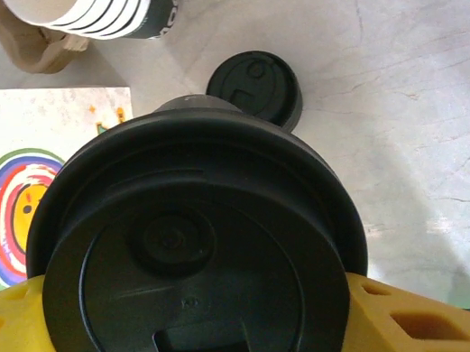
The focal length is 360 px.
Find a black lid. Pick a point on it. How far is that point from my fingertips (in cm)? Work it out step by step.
Where the fingertips would meet: at (195, 297), depth ≈ 9.3 cm
Black lid: at (192, 238), depth ≈ 7.7 cm
Forward = object depth - fingertip depth = 7.7 - 9.3 = -1.6 cm
Right of the fingertips ≈ -0.1 cm
Down from the fingertips ≈ -1.9 cm
Distance = √(forward² + right² + down²) = √((-1.6)² + (-0.1)² + (-1.9)²) = 2.5 cm
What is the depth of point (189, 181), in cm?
7.0
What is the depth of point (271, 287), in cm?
7.8
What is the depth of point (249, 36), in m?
0.378
